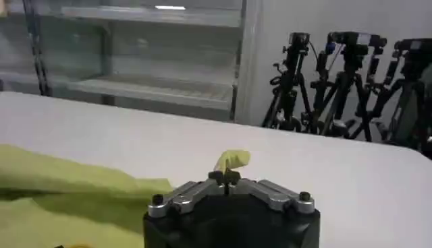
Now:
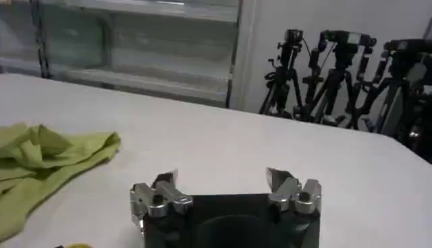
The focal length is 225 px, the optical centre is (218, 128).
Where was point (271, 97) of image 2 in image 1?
[277, 104]
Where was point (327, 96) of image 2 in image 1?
[336, 101]
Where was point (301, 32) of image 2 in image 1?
[308, 35]
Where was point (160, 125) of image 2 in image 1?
[163, 148]
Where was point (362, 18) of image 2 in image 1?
[369, 17]
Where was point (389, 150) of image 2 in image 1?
[419, 167]
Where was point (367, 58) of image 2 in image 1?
[377, 59]
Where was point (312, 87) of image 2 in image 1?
[321, 92]
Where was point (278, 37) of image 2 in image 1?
[283, 41]
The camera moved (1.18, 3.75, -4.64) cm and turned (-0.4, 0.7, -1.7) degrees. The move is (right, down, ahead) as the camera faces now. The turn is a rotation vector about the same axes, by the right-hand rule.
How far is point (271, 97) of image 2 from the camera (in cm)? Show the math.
Match in image 1: (277, 104)
Lens distortion: small
With the camera's turn undone = (277, 104) rotated by (0.4, -0.7, 1.7) degrees = (275, 104)
Disparity in y = 104 − 97 = 7 px, too small to triangulate
Depth by eye ≈ 112.6 cm
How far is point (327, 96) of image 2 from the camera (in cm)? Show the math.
Match in image 1: (336, 101)
Lens distortion: small
With the camera's turn undone = (336, 101) rotated by (0.4, -0.7, 1.7) degrees = (333, 103)
Disparity in y = 103 − 96 = 7 px, too small to triangulate
Depth by eye ≈ 113.0 cm
